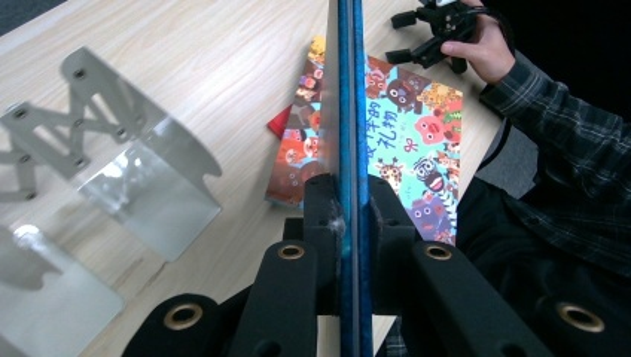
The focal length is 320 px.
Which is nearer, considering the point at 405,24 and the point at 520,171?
the point at 405,24

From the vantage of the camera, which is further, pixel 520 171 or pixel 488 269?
pixel 520 171

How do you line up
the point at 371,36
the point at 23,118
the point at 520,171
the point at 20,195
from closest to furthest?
the point at 23,118
the point at 20,195
the point at 371,36
the point at 520,171

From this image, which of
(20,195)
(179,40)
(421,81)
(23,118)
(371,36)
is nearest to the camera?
(23,118)

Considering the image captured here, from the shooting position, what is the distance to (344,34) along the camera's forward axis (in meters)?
0.11

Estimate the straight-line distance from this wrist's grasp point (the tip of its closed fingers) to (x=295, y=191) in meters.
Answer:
0.28

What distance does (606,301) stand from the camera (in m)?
0.43

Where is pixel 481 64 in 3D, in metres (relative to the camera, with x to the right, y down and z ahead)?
(0.259, -0.176, 0.496)

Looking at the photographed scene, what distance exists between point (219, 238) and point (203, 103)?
183mm

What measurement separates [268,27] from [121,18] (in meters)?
0.20

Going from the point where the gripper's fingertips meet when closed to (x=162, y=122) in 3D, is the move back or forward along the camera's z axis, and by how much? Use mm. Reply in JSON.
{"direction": "forward", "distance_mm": 156}

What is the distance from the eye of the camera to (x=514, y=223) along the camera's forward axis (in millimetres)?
567

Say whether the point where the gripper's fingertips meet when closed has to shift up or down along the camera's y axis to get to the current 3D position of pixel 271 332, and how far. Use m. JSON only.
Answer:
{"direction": "down", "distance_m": 0.018}

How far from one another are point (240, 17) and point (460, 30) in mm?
332

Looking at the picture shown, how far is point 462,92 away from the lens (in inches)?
20.61

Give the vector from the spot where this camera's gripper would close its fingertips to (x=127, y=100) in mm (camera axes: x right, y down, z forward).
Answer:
(-178, -76, 175)

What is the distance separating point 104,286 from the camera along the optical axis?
1.106ft

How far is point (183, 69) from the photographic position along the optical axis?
1.445 feet

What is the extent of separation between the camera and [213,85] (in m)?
0.44

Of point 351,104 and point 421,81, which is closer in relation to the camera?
point 351,104

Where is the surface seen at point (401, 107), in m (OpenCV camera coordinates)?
(0.128, -0.104, 0.476)

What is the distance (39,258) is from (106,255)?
6.0 centimetres

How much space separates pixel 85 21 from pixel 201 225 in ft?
1.04

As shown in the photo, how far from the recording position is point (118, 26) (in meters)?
0.44

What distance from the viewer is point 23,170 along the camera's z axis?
28.9 centimetres

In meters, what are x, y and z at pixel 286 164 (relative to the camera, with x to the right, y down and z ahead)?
(-0.034, -0.017, 0.399)

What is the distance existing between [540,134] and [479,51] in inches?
6.81
